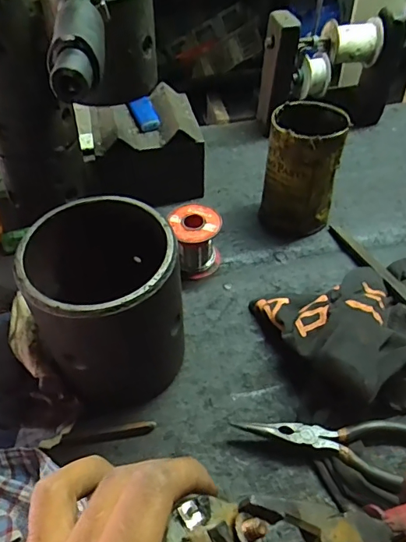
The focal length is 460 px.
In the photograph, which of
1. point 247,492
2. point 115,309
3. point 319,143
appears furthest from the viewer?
point 319,143

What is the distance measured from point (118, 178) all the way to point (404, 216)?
0.513 metres

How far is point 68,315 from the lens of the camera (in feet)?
0.912

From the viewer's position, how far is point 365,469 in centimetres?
31.6

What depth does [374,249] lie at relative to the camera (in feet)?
1.664

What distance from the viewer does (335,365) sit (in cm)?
33.7

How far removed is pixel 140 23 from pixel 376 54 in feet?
1.174

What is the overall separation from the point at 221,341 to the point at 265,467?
0.121m

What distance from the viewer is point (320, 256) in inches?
19.69

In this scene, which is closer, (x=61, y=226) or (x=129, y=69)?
(x=61, y=226)

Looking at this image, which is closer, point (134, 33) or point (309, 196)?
point (134, 33)

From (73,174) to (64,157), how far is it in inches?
1.00

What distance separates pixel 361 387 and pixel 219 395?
11.2 cm

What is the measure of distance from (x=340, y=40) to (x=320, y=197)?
0.784 ft

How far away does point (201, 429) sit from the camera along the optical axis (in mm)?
360

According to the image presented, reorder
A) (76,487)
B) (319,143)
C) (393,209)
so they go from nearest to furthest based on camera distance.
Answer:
(76,487)
(319,143)
(393,209)

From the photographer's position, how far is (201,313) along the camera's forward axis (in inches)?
17.29

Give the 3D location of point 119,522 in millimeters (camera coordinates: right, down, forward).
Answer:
(-32, 98, 171)

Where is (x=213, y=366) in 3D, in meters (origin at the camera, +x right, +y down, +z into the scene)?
(0.009, 0.085, 0.400)

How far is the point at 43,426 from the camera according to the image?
35.4 centimetres

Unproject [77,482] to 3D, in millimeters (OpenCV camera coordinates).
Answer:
(-60, 102, 211)

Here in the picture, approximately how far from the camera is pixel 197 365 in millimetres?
402

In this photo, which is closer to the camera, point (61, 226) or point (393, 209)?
point (61, 226)
